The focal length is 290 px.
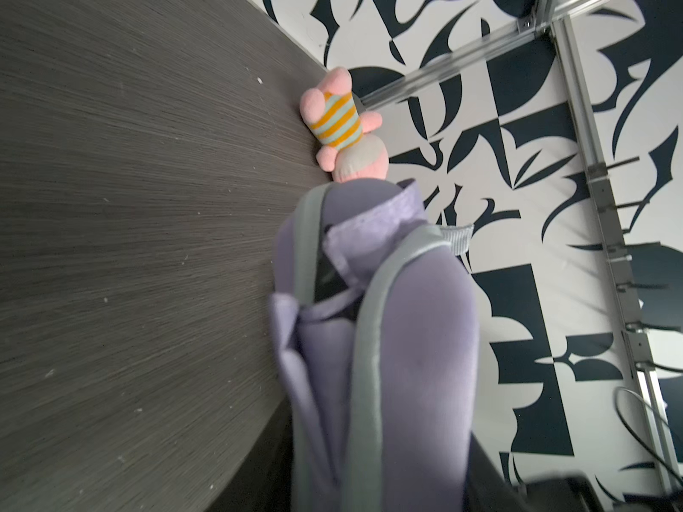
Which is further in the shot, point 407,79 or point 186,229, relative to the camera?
point 407,79

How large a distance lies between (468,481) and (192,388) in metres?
0.226

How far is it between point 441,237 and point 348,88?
0.413 m

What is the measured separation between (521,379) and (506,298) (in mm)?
186

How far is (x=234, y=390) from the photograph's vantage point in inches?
10.27

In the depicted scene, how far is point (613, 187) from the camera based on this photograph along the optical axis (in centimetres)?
54.4

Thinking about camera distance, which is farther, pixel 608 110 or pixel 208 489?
pixel 608 110

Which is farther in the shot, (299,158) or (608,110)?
(608,110)

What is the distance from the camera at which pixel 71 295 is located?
0.593 ft

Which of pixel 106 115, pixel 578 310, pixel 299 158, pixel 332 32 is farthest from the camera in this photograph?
pixel 578 310

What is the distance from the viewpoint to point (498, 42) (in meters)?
0.604

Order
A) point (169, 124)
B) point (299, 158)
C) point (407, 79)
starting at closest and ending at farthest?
1. point (169, 124)
2. point (299, 158)
3. point (407, 79)

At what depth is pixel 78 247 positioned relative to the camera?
7.39 inches

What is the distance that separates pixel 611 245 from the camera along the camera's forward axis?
53.5cm

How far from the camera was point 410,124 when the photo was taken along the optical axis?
0.737 meters

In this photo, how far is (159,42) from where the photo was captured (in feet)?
0.853

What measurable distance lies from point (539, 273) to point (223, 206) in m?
0.670

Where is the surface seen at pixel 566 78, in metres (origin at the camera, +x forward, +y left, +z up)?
(0.560, -0.475, 0.351)

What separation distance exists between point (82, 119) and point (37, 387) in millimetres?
155

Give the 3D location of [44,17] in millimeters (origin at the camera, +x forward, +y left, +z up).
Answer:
(193, 190, 144)

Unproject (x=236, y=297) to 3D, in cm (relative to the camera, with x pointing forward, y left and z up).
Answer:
(28.1, 9.8, -3.6)

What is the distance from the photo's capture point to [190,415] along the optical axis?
8.89 inches
